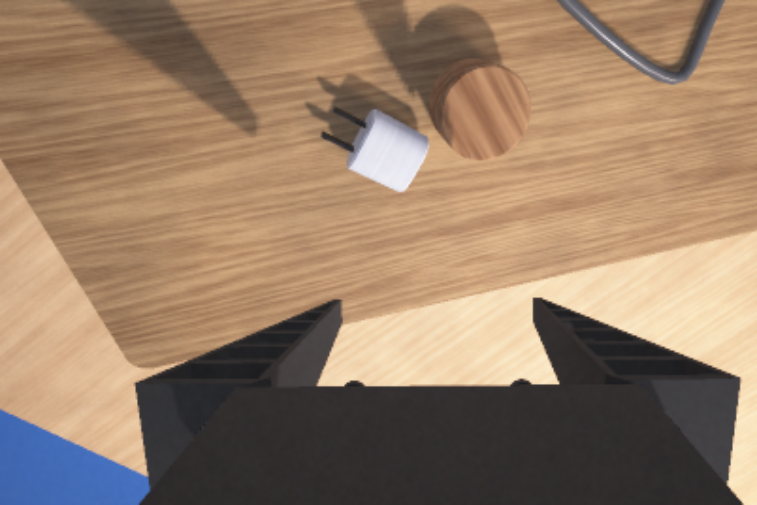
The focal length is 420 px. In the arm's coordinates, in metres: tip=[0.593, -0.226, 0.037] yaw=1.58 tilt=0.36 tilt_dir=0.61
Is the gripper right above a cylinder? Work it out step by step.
Cylinder: at (479, 108)
Spot straight below the gripper: (408, 224)
Offset right in the picture ~ 0.030 m
Offset up in the picture ~ 0.067 m
Picture right, in the arm's axes = (cos(yaw), sin(yaw)) = (cos(1.58), sin(1.58)) = (-0.009, 1.000)
Picture up, in the arm's axes = (-sin(yaw), cos(yaw)) = (-1.000, -0.009)
Move = offset right * picture right + offset up * picture up = 0.030 * (-0.009, 1.000) + 0.067 * (-1.000, -0.009) = (-0.067, 0.029) m
Goal = tip + move = (0.593, -0.226) + (-0.067, 0.029) = (0.526, -0.197) m
Length of the move = sqrt((-0.067)**2 + 0.029**2) = 0.073 m
Lined up (within 0.02 m)? 0.073 >= 0.02, so no
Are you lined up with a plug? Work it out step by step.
Plug: at (383, 149)
Spot straight below the gripper: (408, 224)
Offset right in the picture ~ -0.014 m
Offset up in the picture ~ 0.050 m
Picture right, in the arm's axes = (cos(yaw), sin(yaw)) = (cos(1.58), sin(1.58)) = (-0.009, 1.000)
Picture up, in the arm's axes = (-sin(yaw), cos(yaw)) = (-1.000, -0.009)
Move = offset right * picture right + offset up * picture up = -0.014 * (-0.009, 1.000) + 0.050 * (-1.000, -0.009) = (-0.050, -0.014) m
Goal = tip + move = (0.593, -0.226) + (-0.050, -0.014) = (0.543, -0.240) m
Length of the move = sqrt((-0.050)**2 + (-0.014)**2) = 0.052 m
Lined up (within 0.02 m)? 0.052 >= 0.02, so no
